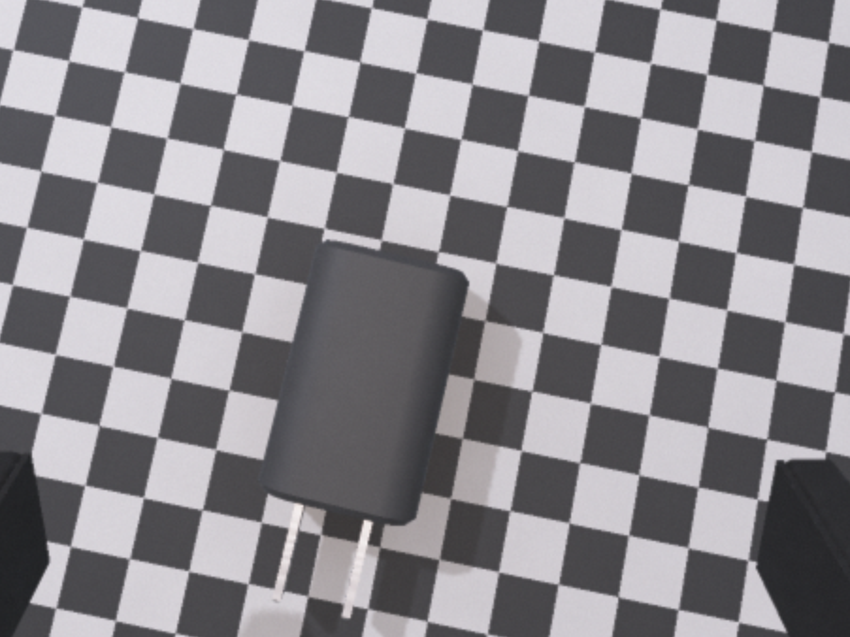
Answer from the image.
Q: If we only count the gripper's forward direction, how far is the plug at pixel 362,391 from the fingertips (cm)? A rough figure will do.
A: 3 centimeters
